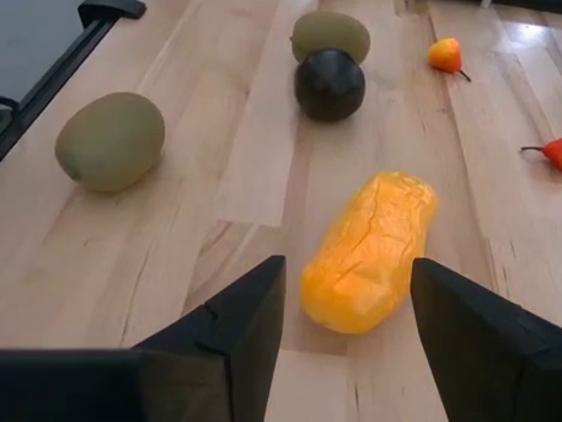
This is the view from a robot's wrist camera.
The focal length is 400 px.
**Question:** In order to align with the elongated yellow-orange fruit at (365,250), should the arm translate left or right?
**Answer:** Right.

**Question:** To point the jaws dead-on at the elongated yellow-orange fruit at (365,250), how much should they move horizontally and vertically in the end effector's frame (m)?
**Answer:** Right: 0.012 m / down: 0.035 m.

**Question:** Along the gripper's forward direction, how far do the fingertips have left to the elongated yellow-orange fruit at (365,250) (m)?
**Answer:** Around 0.080 m.

